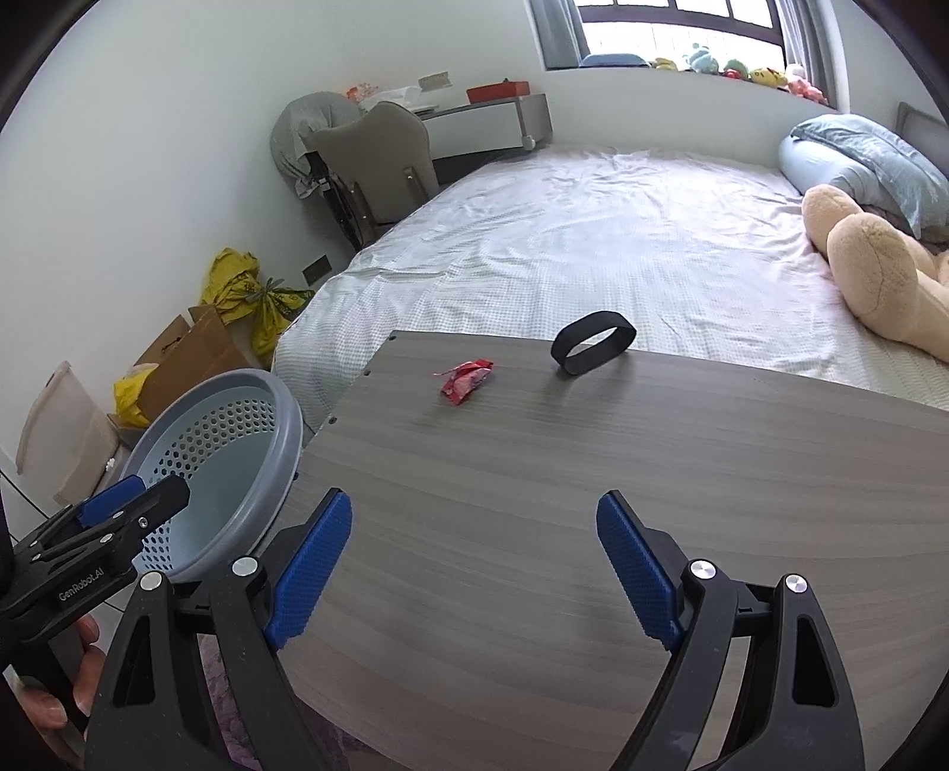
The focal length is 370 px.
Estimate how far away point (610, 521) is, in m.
0.105
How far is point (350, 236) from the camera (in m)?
1.444
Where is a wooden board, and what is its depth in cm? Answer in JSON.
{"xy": [473, 633], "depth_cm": 15.9}
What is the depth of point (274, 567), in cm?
7.2
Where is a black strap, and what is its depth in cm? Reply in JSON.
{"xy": [598, 322], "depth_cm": 24.6}
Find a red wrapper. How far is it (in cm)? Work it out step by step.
Position in the image: (466, 376)
Endpoints: (441, 391), (488, 373)
Size in the image = √((488 - 441)² + (391 - 373)²) = 50 px
Physical size ≈ 3.9 cm
Distance = focal length · physical size / size in the image = 370 · 3.9 / 50 = 28.9 cm
